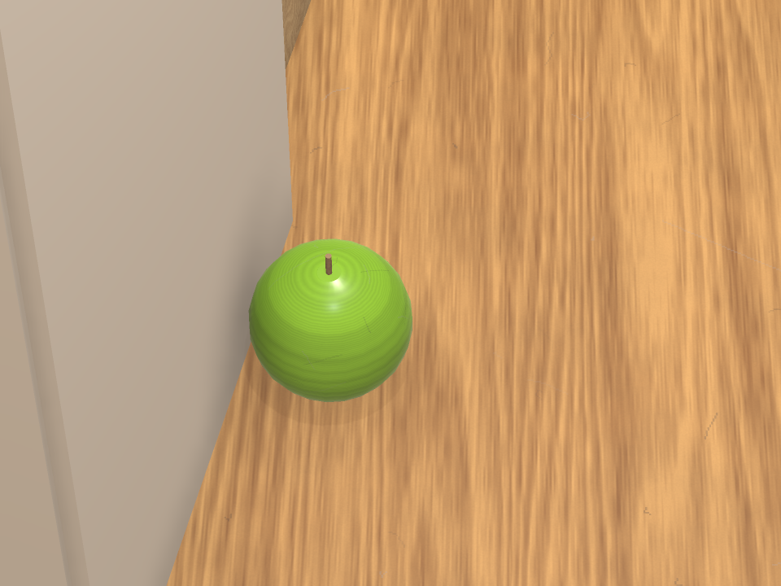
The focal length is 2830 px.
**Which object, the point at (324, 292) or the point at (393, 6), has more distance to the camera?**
Between the point at (324, 292) and the point at (393, 6), the one lying at greater depth is the point at (393, 6).

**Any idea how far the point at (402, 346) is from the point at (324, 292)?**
Between the point at (402, 346) and the point at (324, 292), the distance is 41 mm.

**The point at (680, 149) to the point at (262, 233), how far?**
The point at (262, 233) lies at a distance from the point at (680, 149) of about 200 mm.

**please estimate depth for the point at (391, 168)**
The depth of the point at (391, 168) is 1221 mm.

